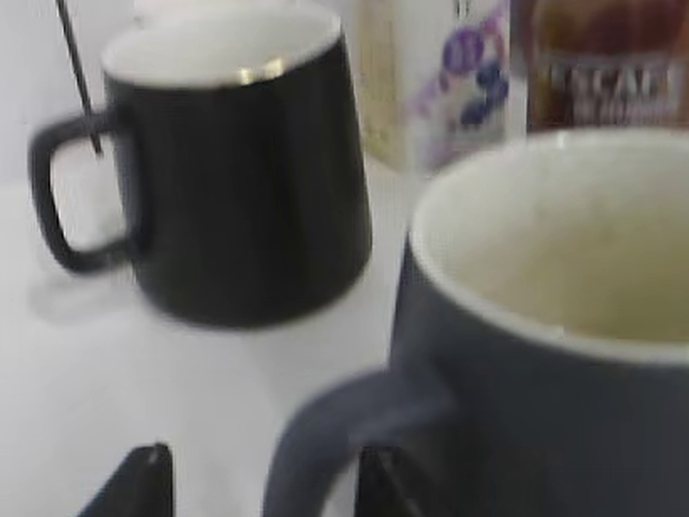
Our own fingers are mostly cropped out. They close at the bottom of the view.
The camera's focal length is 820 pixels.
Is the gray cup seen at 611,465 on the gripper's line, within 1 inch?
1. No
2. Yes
1.
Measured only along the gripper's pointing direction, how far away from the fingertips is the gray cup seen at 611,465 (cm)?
0.9 centimetres
